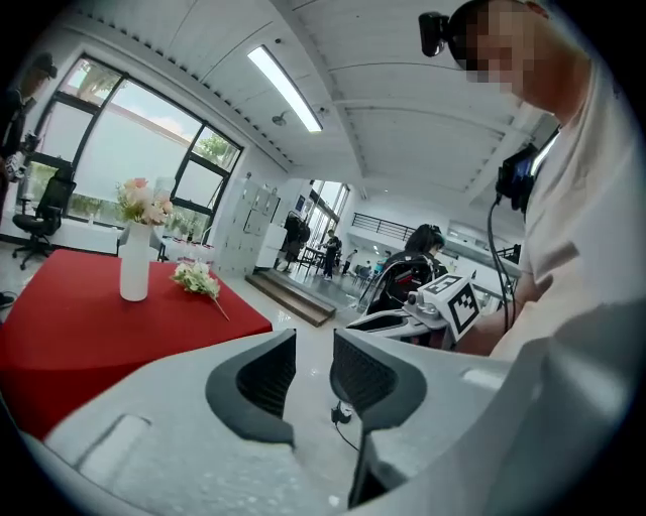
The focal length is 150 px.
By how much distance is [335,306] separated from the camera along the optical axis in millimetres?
2744

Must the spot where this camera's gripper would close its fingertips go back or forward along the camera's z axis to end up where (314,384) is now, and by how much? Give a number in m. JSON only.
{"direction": "forward", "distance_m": 1.050}

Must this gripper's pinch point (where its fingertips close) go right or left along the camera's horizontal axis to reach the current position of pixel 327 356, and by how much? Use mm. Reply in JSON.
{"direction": "right", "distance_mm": 97}

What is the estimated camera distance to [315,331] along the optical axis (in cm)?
208.4

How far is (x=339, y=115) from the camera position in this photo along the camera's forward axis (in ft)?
4.615

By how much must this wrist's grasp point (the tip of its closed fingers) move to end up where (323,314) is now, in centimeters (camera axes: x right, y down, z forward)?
(7.3, 93.9, 234.6)

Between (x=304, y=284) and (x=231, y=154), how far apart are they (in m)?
3.183

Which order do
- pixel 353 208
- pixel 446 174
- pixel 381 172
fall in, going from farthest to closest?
pixel 353 208 > pixel 381 172 > pixel 446 174

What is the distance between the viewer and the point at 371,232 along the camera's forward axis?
435.7 cm

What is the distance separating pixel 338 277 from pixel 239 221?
294.5 centimetres

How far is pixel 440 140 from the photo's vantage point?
130.7 centimetres

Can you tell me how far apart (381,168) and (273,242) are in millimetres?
2648

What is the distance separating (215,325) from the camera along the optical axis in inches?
15.82

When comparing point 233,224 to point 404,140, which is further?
point 233,224

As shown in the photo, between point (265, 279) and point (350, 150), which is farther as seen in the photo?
point (265, 279)

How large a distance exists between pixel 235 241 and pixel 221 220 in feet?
1.596

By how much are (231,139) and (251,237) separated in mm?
2032

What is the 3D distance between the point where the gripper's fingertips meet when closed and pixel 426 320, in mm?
146

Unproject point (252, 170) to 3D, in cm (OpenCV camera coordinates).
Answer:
(-135.6, -176.2, 277.1)

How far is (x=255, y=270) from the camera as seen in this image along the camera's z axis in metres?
3.226

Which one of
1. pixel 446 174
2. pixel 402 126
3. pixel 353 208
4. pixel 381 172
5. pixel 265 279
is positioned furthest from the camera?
pixel 353 208

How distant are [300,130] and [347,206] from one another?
2.843 meters

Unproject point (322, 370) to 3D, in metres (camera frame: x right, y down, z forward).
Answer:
(0.040, 1.192, 1.365)

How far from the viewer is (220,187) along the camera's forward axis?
2.614 m

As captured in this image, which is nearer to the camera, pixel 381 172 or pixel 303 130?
pixel 303 130

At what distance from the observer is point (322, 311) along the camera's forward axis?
2501 millimetres

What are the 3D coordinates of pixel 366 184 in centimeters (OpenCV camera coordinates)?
(93.3, -137.8, 272.4)
